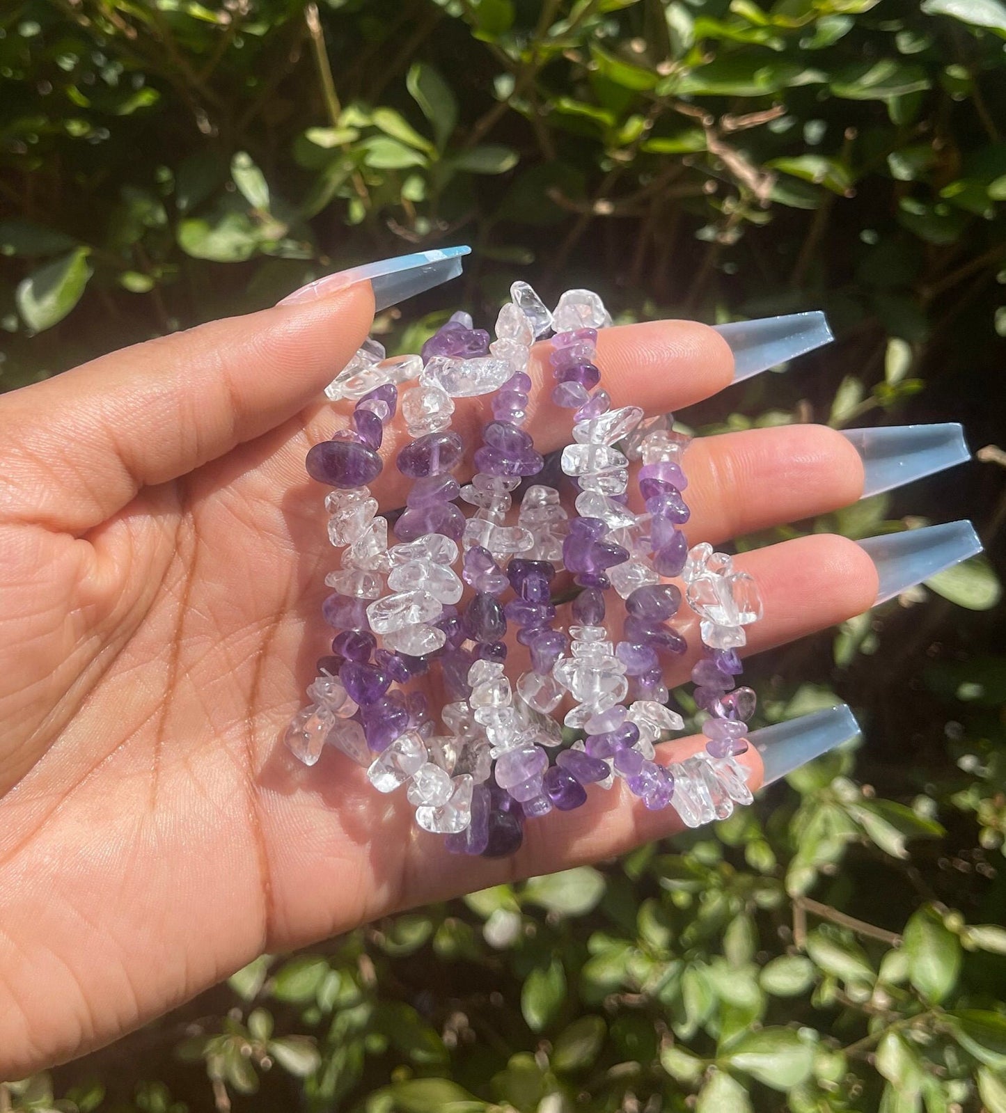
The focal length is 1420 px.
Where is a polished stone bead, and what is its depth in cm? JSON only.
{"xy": [343, 463], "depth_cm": 20.8}
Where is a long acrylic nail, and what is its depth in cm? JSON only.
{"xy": [388, 276], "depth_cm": 21.9}
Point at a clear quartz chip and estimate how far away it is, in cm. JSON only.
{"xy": [372, 376], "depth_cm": 22.0}
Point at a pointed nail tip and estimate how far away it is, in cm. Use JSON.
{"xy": [920, 555], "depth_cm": 22.6}
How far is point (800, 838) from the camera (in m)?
0.222
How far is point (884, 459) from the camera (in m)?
0.232
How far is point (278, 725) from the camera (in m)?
0.218
